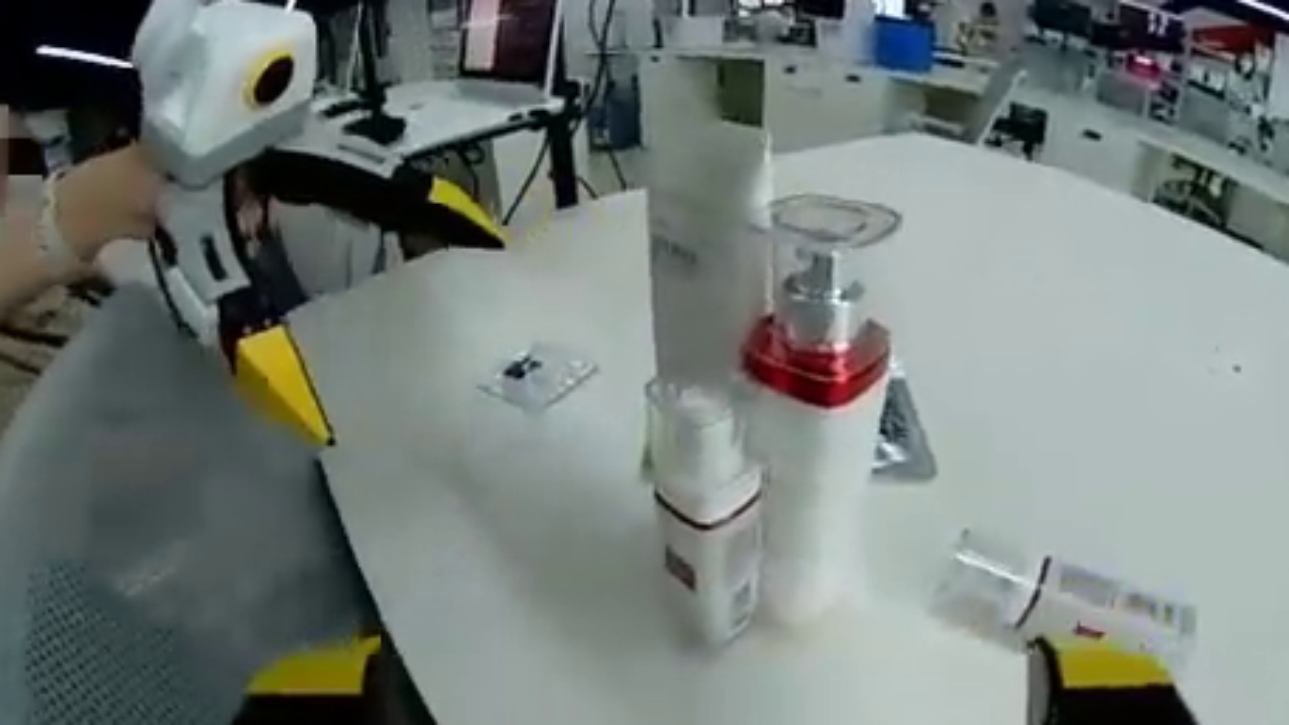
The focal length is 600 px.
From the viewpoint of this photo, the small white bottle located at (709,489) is 7 inches away.
